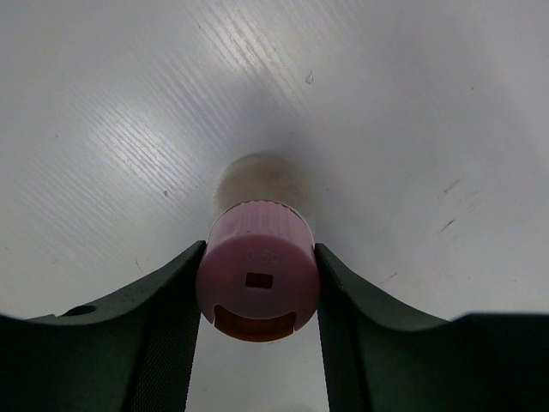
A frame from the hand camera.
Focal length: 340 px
Operator: how much further is point [365, 87] than the pink-capped bottle near [257, 274] from the cam
Tell me briefly.
Robot: 8.9 cm behind.
Operator: Checking: how far is point [543, 296] from my camera right now? Answer in a sentence.
Robot: It's roughly 26.3 cm from the lens.
Operator: Camera-to-point [358, 336] range? Answer in a sentence.
Robot: That's 4.2 cm.
Operator: What's the straight distance from point [358, 336] over to point [393, 223]? Tell me briefly.
Robot: About 20.4 cm.
Operator: Next, the distance between point [444, 104] and the pink-capped bottle near [257, 274]. Tell me briefly.
Robot: 17.1 cm or so.
Operator: Estimate how far from the lens point [393, 223] is. Answer in a sentence.
Robot: It's 23.3 cm away.
Operator: Roughly how far is point [125, 314] from point [365, 87] in the actual scene? Tell me briefly.
Robot: Looks like 18.4 cm.
